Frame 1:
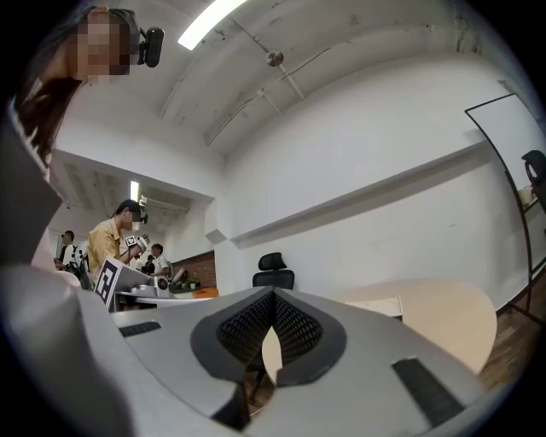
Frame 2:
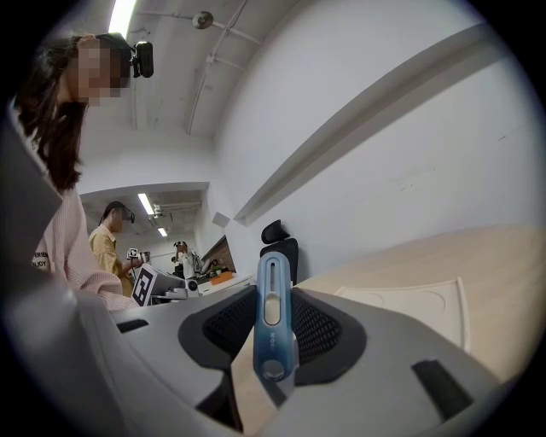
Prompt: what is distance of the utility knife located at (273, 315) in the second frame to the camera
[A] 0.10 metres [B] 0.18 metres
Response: A

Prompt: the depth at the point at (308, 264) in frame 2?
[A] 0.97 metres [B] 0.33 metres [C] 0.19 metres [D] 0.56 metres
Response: A

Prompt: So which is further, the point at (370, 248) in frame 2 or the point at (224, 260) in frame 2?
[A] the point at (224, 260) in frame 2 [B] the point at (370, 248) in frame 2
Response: A

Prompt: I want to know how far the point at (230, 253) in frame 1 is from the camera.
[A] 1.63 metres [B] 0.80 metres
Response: A

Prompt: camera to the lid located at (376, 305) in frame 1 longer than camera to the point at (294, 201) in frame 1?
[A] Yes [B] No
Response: B

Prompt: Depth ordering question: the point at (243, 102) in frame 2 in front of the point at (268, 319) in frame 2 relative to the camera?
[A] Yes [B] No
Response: B

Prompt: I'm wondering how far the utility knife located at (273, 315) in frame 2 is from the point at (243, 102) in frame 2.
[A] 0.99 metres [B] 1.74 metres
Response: B

